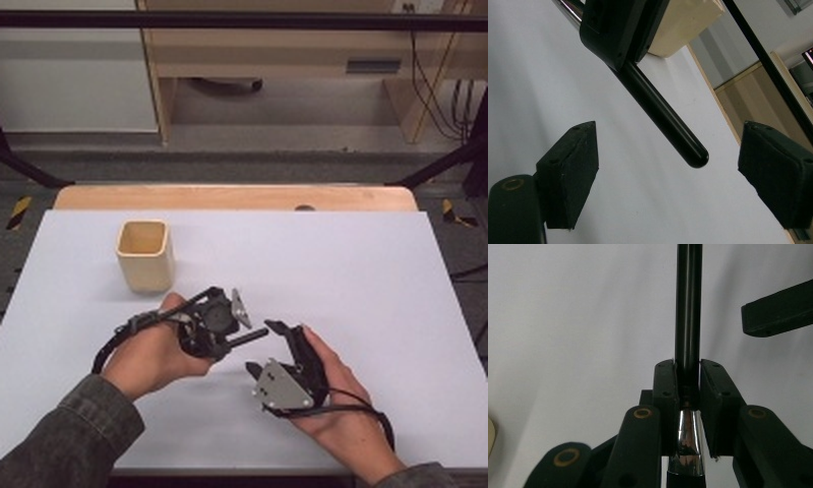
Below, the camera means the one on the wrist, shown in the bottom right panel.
What is the Euclidean distance between the shiny silver metal collar located at (686, 439) and the thin black rod located at (688, 305)? Round it. Tell me briefly.
Answer:
Looks like 5 cm.
Would you say the shiny silver metal collar located at (686, 439) sits under 20 cm away from the camera?
Answer:
yep
What's the as-the-crow-flies distance from the point at (553, 282) to the point at (519, 266)? Round it. Tell me briefly.
Answer:
I get 4 cm.
Would the thin black rod located at (688, 305) be more than 10 cm from the camera in this shot?
Answer:
nope
How much distance separates the camera from the point at (634, 376)? Round it. Tell me briefly.
Answer:
Maybe 19 cm.
Estimate depth: the point at (554, 350). Round it. Tell me briefly.
Answer:
21 cm or so.
